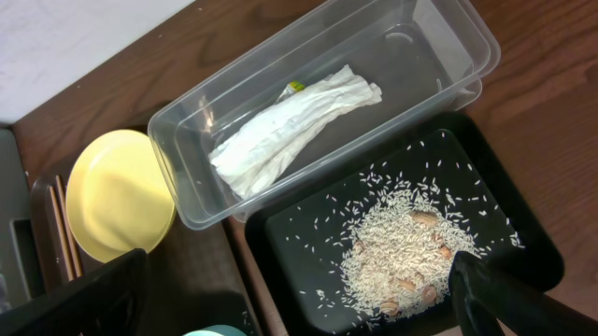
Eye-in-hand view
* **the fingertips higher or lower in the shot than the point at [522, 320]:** Higher.
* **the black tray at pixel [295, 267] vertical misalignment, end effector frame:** 0.19 m down.
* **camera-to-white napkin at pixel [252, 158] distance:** 0.35 m.
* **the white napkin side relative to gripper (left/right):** Left.
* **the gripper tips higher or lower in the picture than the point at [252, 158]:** Lower.
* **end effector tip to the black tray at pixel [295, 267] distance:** 0.28 m.
